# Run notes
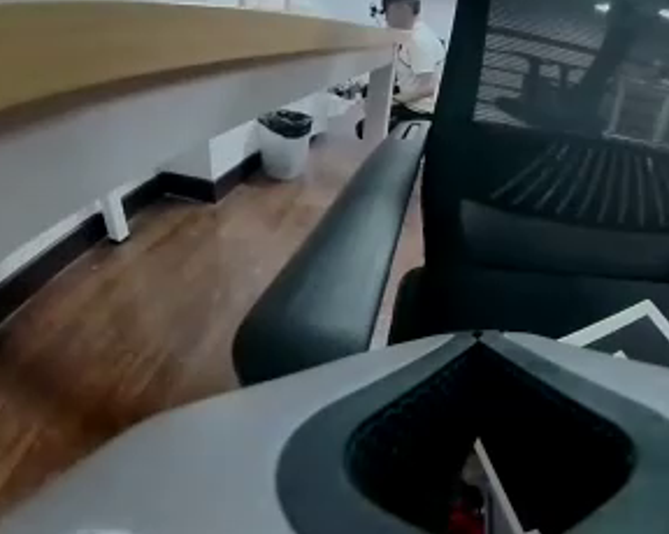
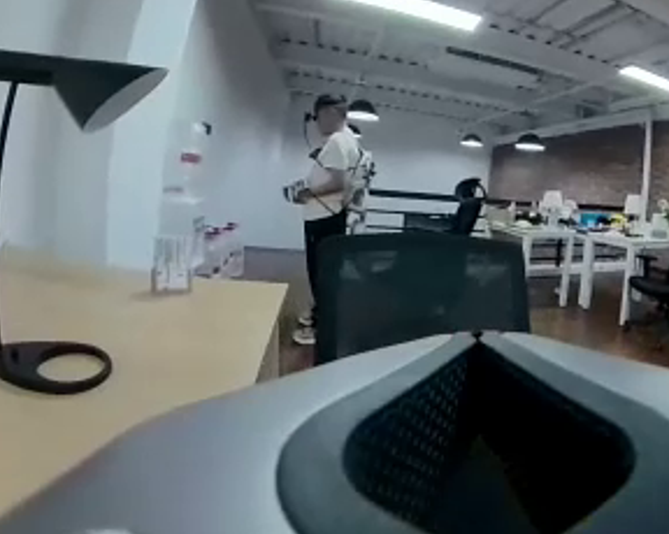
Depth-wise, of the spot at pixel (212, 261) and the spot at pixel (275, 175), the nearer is the spot at pixel (212, 261).
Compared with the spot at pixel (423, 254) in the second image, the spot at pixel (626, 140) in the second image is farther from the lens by 2911 mm.
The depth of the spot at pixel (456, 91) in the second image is 4250 mm.
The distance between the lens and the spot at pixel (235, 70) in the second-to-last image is 192 mm.
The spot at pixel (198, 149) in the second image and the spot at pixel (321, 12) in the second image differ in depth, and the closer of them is the spot at pixel (198, 149) in the second image.
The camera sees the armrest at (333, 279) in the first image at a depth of 159 mm.
